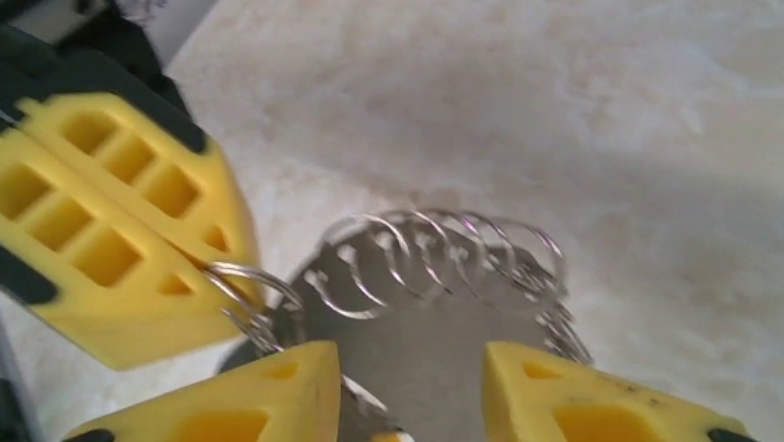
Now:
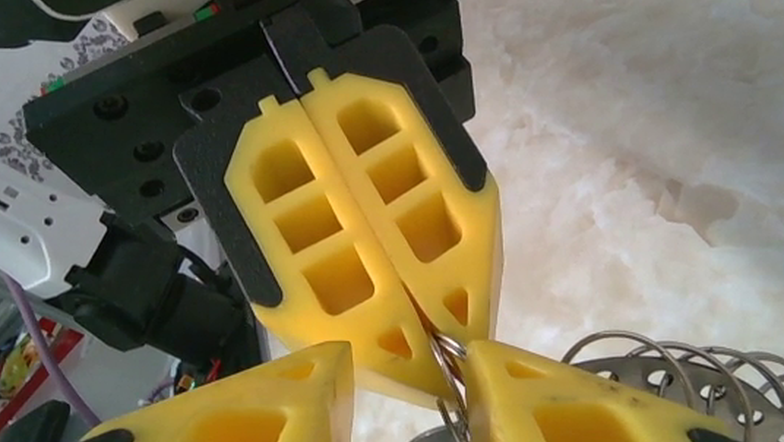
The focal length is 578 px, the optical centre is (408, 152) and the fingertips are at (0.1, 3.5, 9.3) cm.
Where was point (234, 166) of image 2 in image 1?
out of view
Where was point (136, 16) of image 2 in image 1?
out of view
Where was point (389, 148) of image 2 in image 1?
[116, 142]
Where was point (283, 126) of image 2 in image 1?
[6, 153]
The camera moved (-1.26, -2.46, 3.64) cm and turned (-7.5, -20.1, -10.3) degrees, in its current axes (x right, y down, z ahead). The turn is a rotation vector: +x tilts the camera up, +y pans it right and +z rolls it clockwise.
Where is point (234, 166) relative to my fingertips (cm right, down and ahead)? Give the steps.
Match in image 1: out of view, so can't triangulate
Depth by eye ~ 11.0 cm
Right of the camera = (x - centre x) * depth / focal length = (234 - 408) * 11.0 / 578 = -3.3 cm
Down from the camera = (y - centre y) * depth / focal length = (166 - 152) * 11.0 / 578 = 0.3 cm
From the fingertips = (right, down, depth) - fingertips = (-3.3, 0.3, 11.0) - (0.1, 3.5, 9.3) = (-3.4, -3.2, 1.7) cm
Between the fingers? no
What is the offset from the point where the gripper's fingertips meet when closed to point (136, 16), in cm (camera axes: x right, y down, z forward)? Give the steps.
Match in image 1: out of view, so can't triangulate
Depth by eye ~ 13.2 cm
Right of the camera = (x - centre x) * depth / focal length = (136 - 408) * 13.2 / 578 = -6.2 cm
Down from the camera = (y - centre y) * depth / focal length = (16 - 152) * 13.2 / 578 = -3.1 cm
From the fingertips = (right, down, depth) - fingertips = (-6.2, -3.1, 13.2) - (0.1, 3.5, 9.3) = (-6.3, -6.6, 3.9) cm
Between the fingers? no
